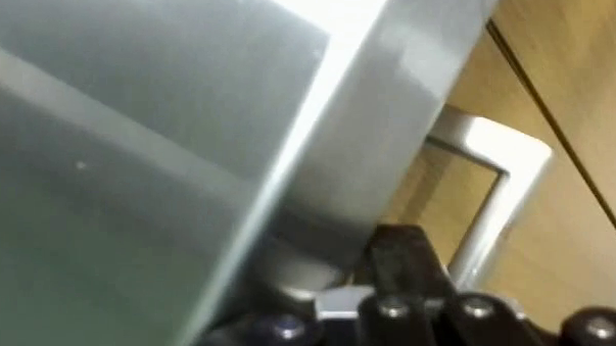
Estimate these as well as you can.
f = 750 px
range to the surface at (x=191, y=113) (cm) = 14.0
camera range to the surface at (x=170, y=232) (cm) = 13.9
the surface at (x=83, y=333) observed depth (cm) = 14.4
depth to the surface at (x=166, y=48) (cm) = 14.5
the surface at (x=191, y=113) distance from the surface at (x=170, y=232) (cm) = 2.3
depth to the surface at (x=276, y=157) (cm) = 13.2
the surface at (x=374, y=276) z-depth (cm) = 14.5
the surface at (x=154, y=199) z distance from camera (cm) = 14.1
